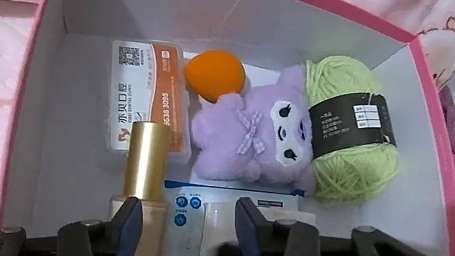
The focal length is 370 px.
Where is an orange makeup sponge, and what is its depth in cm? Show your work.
Pixel: (214, 72)
Edge pixels: (205, 51), (223, 95)
Apparent size = √((223 − 205)² + (95 − 51)²) = 48 px
Physical size ≈ 3.4 cm
Distance from the camera = focal length × physical size / apparent size = 370 × 3.4 / 48 = 26.2 cm
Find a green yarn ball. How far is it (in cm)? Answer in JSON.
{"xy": [352, 133], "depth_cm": 25.3}
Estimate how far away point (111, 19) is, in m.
0.261
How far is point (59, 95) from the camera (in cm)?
25.0
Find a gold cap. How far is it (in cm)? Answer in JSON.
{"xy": [146, 162], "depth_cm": 20.5}
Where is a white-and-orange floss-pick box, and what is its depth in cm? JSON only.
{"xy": [150, 94], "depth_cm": 23.5}
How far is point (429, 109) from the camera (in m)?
0.248
